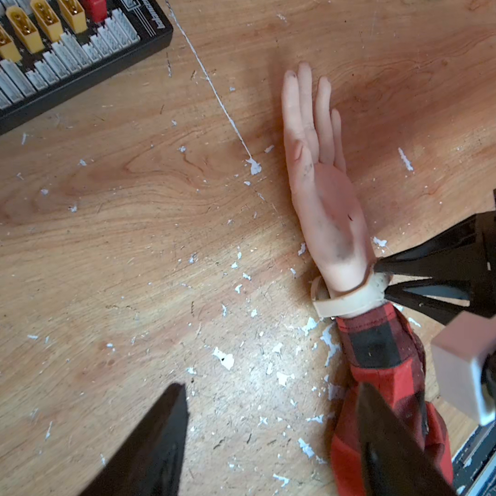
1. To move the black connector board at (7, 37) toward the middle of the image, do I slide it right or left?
Right.
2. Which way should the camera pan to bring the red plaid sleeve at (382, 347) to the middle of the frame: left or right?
Right.
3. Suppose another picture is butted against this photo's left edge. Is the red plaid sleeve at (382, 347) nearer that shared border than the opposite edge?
No.
